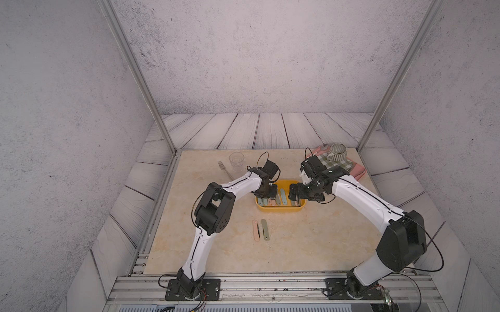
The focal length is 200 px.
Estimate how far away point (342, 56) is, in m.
0.86
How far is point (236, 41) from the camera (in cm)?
82.2
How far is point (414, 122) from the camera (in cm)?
84.9
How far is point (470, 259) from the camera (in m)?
0.63
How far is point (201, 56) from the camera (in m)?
0.86
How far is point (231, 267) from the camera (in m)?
0.80
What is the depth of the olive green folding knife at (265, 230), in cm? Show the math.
Actual span ≈ 9.8 cm
Edge pixels: (263, 219), (267, 240)
Span in the image = √((267 − 263)² + (240 − 219)²) = 21 px
Distance from the camera = focal length × actual span / span in the image = 200 × 9.8 / 21 = 93.3 cm
